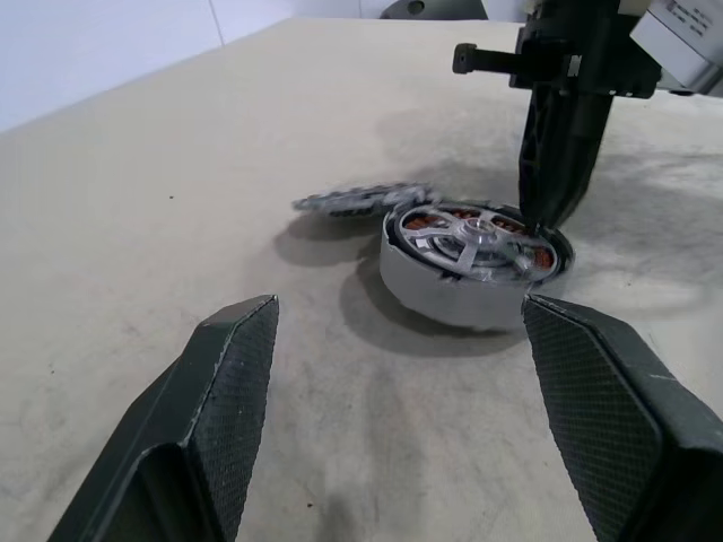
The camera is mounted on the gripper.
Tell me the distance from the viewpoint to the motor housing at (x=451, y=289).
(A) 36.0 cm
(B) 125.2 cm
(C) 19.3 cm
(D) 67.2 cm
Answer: C
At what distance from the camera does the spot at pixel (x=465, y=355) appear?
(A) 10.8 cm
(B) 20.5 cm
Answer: B
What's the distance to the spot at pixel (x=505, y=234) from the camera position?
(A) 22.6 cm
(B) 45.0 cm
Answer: A
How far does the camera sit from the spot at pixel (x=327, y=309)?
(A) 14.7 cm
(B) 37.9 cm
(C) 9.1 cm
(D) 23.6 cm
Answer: D
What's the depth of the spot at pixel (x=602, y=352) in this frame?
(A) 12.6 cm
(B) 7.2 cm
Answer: B
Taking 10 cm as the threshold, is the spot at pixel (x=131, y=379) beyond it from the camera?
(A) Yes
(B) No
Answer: A
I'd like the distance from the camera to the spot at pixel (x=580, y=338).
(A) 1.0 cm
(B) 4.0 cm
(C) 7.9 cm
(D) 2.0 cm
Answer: C
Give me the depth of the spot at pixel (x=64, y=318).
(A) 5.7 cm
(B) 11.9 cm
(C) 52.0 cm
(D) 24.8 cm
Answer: D
